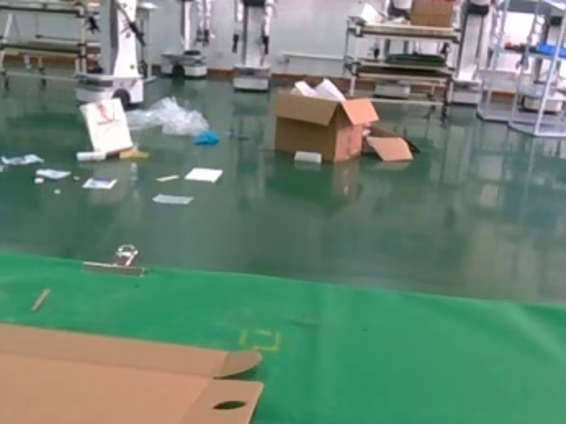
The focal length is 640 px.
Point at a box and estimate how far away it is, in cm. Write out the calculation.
Position in the image: (326, 128)
Endpoints: (277, 124), (362, 131)
Size in the image = √((362 - 277)² + (131 - 124)²) = 85 px
True size ≈ 55.8 cm
Distance from the camera = focal length × true size / size in the image = 640 × 55.8 / 85 = 420.1 cm
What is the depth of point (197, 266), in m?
2.666
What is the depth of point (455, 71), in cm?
538.3
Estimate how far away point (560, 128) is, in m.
5.031
